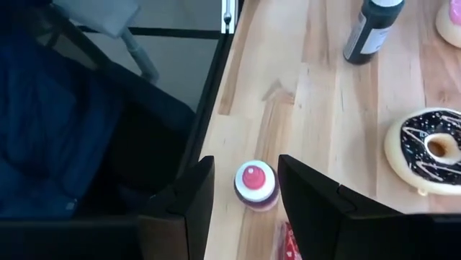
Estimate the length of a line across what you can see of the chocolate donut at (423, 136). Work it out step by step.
Actual span ≈ 7.7 cm
Edge pixels: (422, 110), (422, 194)
Span in the image = 194 - 110 = 84 px
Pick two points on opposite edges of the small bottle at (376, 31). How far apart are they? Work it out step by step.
Actual span ≈ 3.3 cm
Edge pixels: (358, 22), (386, 36)
Span in the image = √((386 - 358)² + (36 - 22)²) = 31 px
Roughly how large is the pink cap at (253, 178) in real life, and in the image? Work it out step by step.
Actual span ≈ 1.5 cm
Edge pixels: (253, 165), (253, 189)
Span in the image = 189 - 165 = 24 px
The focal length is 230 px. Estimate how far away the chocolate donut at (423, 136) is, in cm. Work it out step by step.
Distance = focal length · actual span / span in the image = 230 · 7.7 / 84 = 21.1 cm
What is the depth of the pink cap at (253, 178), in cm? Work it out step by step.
Distance = focal length · actual span / span in the image = 230 · 1.5 / 24 = 14.4 cm
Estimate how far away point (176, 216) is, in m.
0.057
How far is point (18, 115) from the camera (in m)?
0.423
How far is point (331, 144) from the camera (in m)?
0.251
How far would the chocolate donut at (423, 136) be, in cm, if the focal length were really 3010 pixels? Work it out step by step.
Distance = focal length · actual span / span in the image = 3010 · 7.7 / 84 = 275.9 cm
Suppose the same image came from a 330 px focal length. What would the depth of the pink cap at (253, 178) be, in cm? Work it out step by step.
Distance = focal length · actual span / span in the image = 330 · 1.5 / 24 = 20.6 cm
